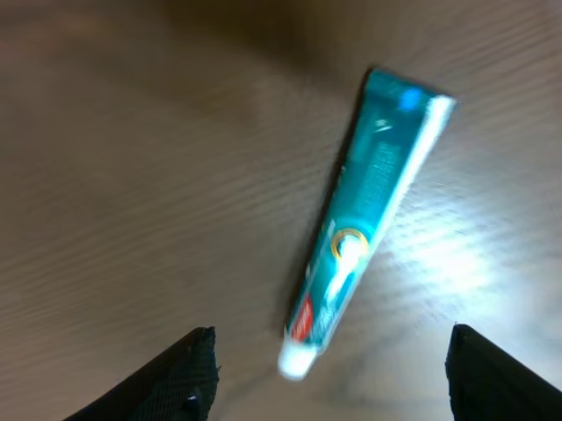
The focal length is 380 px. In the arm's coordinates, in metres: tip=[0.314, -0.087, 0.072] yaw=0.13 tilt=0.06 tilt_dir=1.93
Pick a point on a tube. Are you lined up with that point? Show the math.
Tube: pixel (405, 111)
Spot straight below the gripper: (323, 233)
Offset right in the picture ≈ 0.030 m
Offset up in the picture ≈ 0.049 m
Picture right, in the arm's axes = (cos(yaw), sin(yaw)) = (cos(0.13), sin(0.13)) = (0.992, 0.130)
Picture up, in the arm's axes = (-sin(yaw), cos(yaw)) = (-0.130, 0.992)
Move = offset right × picture right + offset up × picture up = 0.030 × (0.992, 0.130) + 0.049 × (-0.130, 0.992) = (0.023, 0.053) m
New position = tip + move = (0.314, -0.087) + (0.023, 0.053) = (0.337, -0.034) m
Distance to move = √(0.023² + 0.053²) = 0.058 m
Lined up (within 0.02 m)? 0.058 ≥ 0.02, so no
